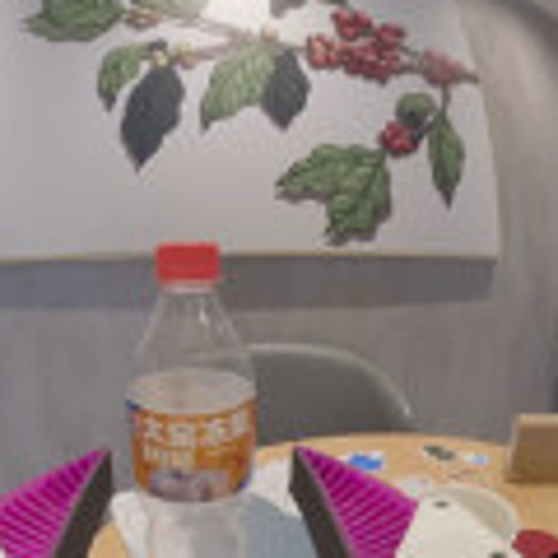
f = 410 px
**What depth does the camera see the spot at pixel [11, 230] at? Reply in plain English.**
The spot at pixel [11, 230] has a depth from the camera of 106.9 centimeters.

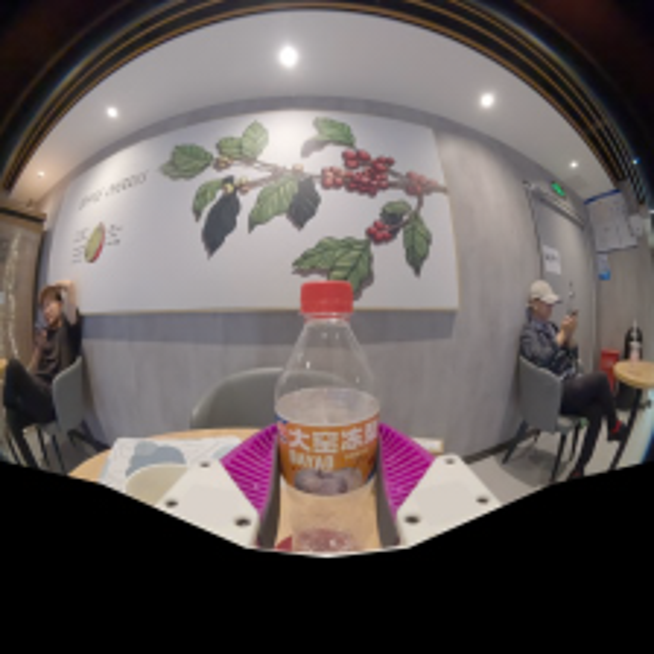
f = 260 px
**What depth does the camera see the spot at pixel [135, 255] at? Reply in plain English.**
The spot at pixel [135, 255] has a depth from the camera of 107.8 centimeters.

